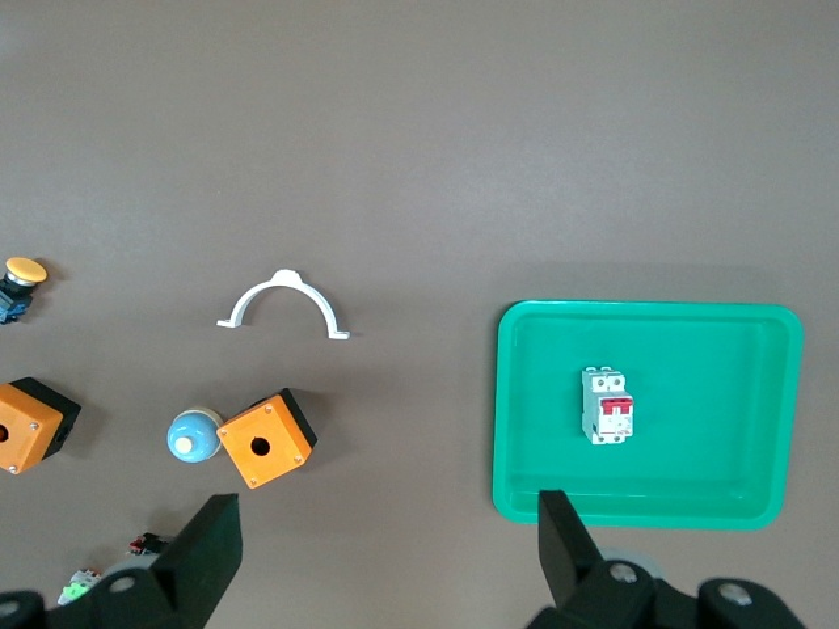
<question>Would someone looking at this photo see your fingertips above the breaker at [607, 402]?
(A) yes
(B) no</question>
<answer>(B)</answer>
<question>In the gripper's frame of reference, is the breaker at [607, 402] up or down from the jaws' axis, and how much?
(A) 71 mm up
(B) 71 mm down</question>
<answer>(B)</answer>
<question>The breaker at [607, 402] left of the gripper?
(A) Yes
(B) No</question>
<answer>(B)</answer>
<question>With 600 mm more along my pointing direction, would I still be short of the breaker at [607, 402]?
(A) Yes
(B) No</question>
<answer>(B)</answer>
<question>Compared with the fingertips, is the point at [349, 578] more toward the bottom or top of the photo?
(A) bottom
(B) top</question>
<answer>(A)</answer>
